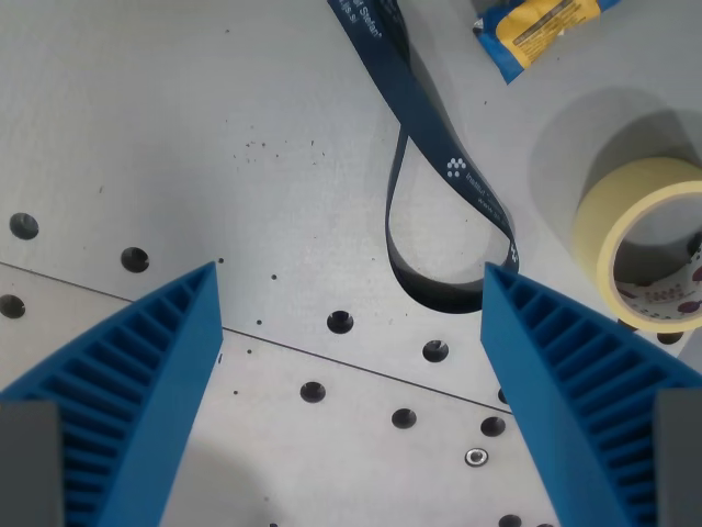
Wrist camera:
Which is closer to where the photo was taken from, the point at <350, 439> or the point at <644, 154>? Tell me briefly. The point at <644, 154>, I think.
Give a pixel on the dark blue lanyard strap, and its distance along the optical axis in inches. <422, 121>, 15.5 inches
Point to a grey metal table, then give the depth in inches. <199, 132>, 16.0 inches
dist the point at <283, 272> to the point at <75, 77>? Tell me briefly. I'd say 6.8 inches.
